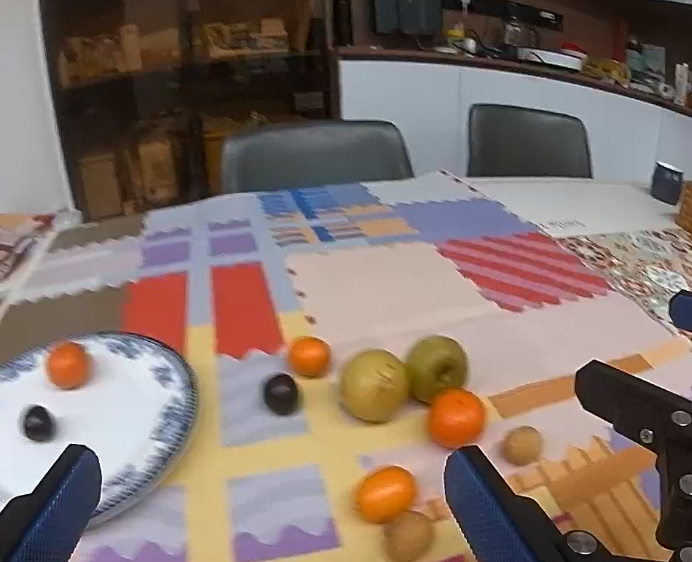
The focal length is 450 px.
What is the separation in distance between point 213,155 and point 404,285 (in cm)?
99.4

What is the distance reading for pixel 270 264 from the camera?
51.9cm

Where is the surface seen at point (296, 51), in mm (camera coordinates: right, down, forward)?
(-125, -710, 1248)

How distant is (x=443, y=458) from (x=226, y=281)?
30.9 cm

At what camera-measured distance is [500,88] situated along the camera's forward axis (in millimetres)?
1339

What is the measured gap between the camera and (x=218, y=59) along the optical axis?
1187mm

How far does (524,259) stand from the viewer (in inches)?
21.52

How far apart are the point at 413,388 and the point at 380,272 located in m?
0.210

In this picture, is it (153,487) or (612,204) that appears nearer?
(153,487)

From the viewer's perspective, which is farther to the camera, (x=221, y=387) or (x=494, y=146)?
(x=494, y=146)

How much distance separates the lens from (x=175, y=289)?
18.38 inches

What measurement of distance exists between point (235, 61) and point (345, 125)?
60.8 cm

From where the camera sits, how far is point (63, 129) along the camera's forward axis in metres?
1.095

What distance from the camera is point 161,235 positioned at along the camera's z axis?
0.602 meters

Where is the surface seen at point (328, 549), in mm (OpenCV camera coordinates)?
(-5, 148, 216)

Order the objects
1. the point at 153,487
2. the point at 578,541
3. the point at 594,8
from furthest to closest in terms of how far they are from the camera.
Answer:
the point at 594,8 > the point at 153,487 > the point at 578,541

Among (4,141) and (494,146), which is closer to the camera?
(494,146)

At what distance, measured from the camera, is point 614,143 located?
157.4cm

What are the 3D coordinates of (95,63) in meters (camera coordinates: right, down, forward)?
(-0.734, -0.700, 1.112)

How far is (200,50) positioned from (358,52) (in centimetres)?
46.2

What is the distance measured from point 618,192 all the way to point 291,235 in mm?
805

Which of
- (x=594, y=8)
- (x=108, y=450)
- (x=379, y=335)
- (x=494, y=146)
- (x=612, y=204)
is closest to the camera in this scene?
(x=108, y=450)

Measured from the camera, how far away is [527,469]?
0.267 meters
